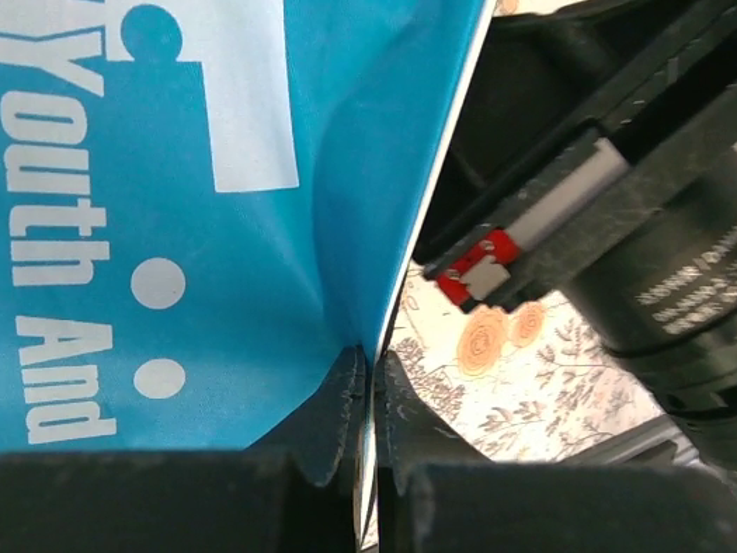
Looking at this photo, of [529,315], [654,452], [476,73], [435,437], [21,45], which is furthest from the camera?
[654,452]

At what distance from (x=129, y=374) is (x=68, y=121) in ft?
0.202

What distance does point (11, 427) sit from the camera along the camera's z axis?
0.128 m

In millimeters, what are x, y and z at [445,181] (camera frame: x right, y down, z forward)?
(20, -24, 139)

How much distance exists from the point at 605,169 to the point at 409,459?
0.256ft

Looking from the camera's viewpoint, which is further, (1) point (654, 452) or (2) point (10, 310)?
(1) point (654, 452)

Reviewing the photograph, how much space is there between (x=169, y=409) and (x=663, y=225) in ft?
0.426

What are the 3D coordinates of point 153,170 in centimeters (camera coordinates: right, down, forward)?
(-5.1, -2.5, 13.1)

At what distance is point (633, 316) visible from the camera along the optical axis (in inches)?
5.23

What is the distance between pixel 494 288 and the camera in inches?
4.80

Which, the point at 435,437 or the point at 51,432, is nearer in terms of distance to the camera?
the point at 435,437

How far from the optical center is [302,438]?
84 millimetres

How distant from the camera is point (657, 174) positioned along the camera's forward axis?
11.1 centimetres

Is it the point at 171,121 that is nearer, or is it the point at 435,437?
the point at 435,437

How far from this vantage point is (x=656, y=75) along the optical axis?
118mm

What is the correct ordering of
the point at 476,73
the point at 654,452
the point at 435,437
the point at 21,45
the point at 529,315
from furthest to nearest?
the point at 654,452, the point at 529,315, the point at 476,73, the point at 21,45, the point at 435,437

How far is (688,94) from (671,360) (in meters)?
0.062

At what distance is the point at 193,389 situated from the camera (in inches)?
5.75

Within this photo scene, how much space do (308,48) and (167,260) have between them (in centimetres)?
6.3

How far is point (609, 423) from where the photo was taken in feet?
1.436

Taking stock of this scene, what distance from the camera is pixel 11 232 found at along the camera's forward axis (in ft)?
0.397

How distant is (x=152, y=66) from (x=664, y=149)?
112mm

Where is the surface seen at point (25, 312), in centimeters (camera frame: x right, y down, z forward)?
(-7.9, 0.8, 12.5)
